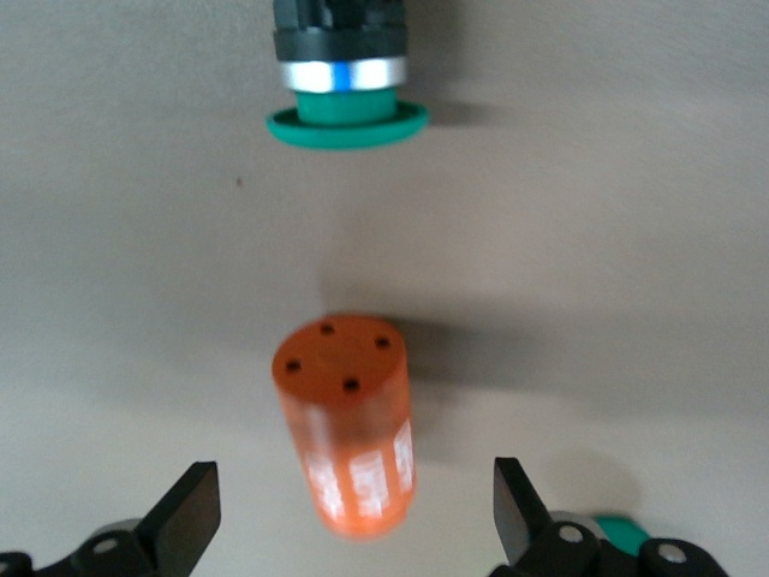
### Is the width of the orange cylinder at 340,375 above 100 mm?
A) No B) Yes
A

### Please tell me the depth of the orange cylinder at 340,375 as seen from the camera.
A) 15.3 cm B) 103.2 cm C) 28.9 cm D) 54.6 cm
A

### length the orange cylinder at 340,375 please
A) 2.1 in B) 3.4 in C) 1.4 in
B

